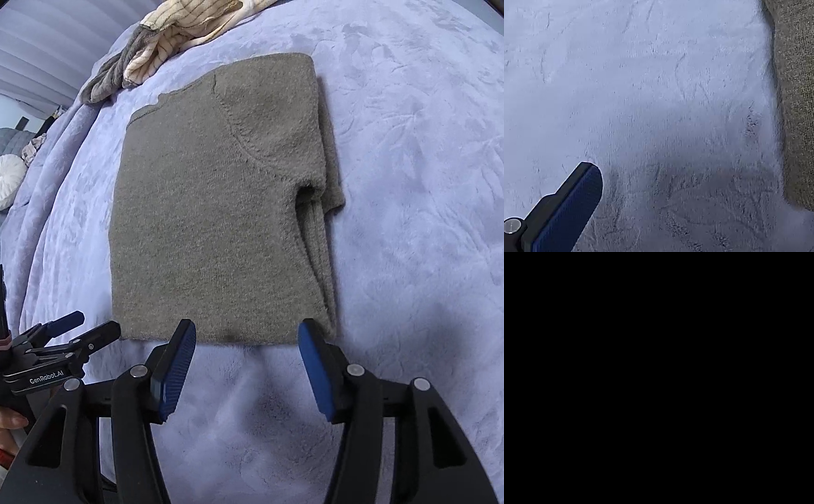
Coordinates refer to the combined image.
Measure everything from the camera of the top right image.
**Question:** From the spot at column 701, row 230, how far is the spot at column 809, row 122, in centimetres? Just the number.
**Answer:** 7.2

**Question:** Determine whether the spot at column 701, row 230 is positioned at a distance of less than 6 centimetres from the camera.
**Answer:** no

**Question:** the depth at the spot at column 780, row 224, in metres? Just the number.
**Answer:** 0.127

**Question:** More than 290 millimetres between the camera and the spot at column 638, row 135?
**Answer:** no

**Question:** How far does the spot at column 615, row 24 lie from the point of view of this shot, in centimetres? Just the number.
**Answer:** 14.3

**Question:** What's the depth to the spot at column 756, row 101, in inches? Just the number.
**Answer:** 5.3

